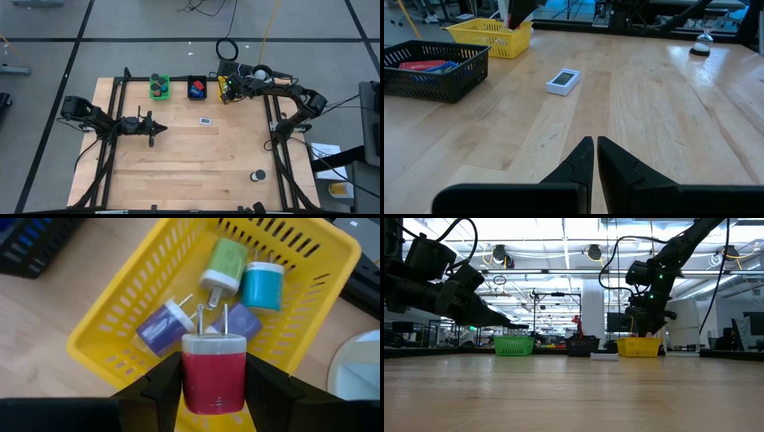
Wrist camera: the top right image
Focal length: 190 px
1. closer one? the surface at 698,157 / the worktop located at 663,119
Going with the surface at 698,157.
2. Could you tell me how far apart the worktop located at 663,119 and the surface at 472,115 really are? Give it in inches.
Around 10.1in.
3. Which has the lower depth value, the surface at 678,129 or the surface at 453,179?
The surface at 453,179 is closest.
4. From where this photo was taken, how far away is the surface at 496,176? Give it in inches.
The depth is 7.1in.
